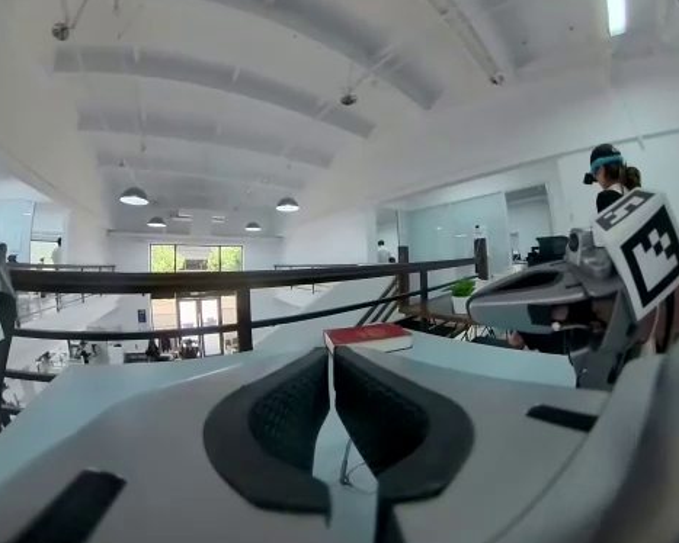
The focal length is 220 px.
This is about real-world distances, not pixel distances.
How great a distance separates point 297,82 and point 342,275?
3.55 m

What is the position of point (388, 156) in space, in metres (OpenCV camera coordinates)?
(1.069, -2.426, 4.181)

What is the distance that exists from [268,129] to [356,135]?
1.98 m

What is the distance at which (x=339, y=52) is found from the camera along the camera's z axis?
1997mm

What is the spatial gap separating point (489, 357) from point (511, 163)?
335.1 centimetres

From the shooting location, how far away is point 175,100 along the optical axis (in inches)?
99.97

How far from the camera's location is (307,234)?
618.7 centimetres

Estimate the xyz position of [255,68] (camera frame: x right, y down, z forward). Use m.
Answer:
(-1.276, -3.054, 2.358)

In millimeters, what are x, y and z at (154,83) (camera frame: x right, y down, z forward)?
(-2928, -2887, 2016)

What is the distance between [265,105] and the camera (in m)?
3.19

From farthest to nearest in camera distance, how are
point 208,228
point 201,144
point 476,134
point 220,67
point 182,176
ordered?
1. point 208,228
2. point 182,176
3. point 201,144
4. point 476,134
5. point 220,67

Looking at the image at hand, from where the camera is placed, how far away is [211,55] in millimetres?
1911

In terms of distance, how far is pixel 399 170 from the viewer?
4069 millimetres

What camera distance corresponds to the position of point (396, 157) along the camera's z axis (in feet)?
13.29

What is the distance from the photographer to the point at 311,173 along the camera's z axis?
6042mm

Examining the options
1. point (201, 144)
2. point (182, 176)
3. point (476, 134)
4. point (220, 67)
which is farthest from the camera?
point (182, 176)

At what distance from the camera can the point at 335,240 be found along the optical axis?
5673 millimetres

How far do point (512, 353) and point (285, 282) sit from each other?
0.94 meters

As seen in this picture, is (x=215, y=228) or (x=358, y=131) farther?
(x=215, y=228)

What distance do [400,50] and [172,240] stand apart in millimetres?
6656

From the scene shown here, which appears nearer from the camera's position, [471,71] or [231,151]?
[471,71]

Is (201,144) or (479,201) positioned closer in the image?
(201,144)

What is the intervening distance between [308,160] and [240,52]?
3.25m
